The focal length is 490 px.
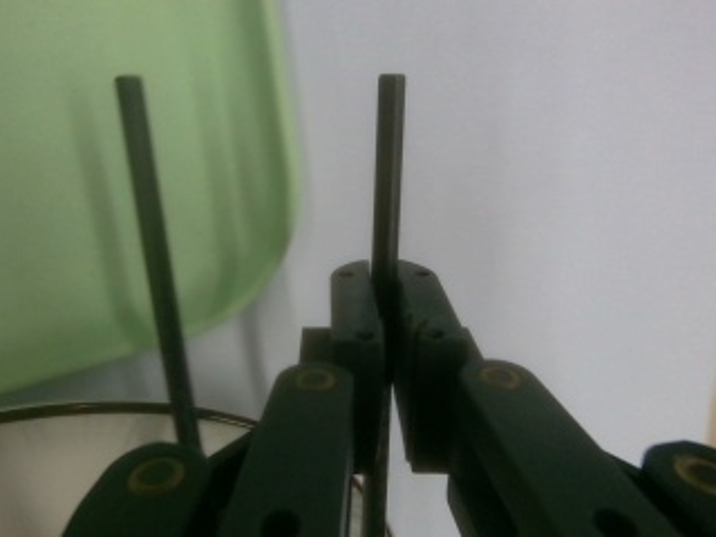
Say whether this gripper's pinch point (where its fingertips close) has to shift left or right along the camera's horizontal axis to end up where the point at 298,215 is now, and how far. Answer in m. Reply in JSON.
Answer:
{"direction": "left", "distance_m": 0.019}

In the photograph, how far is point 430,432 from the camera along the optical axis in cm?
7.8

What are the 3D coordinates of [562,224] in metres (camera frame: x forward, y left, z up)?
(0.180, -0.074, 0.016)

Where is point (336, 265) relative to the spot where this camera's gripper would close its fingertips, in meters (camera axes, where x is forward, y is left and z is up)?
(0.026, 0.009, 0.010)

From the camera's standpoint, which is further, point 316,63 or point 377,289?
point 316,63

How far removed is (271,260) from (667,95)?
17.1 centimetres

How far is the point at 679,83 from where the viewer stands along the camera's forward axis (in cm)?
19.4

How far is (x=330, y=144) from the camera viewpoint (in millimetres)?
130

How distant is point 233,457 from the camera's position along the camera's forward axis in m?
0.062

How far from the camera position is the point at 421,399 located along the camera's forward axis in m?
0.077

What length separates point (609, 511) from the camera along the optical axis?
48 mm

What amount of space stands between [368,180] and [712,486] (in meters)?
0.103

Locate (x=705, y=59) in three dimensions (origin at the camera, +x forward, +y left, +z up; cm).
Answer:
(19.8, -13.7, 8.3)

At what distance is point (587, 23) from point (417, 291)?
130 millimetres

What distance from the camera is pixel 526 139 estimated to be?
163 mm

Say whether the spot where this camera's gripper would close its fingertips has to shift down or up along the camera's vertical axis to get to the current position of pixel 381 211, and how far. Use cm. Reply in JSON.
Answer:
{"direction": "up", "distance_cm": 2.0}

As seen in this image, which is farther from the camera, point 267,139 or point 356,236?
point 356,236

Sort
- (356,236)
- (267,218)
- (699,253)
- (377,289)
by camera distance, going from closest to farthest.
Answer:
(377,289), (267,218), (356,236), (699,253)

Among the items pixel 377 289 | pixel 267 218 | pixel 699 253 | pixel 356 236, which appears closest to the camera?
pixel 377 289

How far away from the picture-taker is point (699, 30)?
0.192 meters

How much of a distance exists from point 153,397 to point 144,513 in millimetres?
54

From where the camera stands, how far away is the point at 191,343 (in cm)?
12.3

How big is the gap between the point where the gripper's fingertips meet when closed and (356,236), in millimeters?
33

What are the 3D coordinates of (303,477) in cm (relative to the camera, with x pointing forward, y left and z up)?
(5.2, 0.6, -2.3)

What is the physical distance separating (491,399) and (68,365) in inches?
3.60

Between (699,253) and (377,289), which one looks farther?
(699,253)

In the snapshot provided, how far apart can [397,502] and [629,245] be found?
0.449 feet
